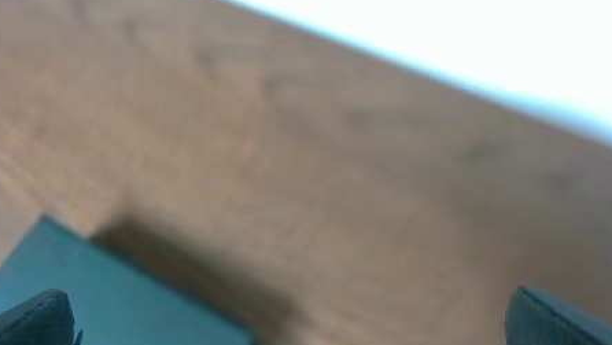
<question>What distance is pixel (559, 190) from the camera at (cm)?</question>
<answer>Depth: 47.7 cm.</answer>
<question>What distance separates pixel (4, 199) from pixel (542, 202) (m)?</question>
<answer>That's roughly 0.557 m.</answer>
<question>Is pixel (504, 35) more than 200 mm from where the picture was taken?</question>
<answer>Yes.</answer>
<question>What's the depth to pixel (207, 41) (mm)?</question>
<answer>Looks like 544 mm.</answer>
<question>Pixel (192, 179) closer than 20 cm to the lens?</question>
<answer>No.</answer>
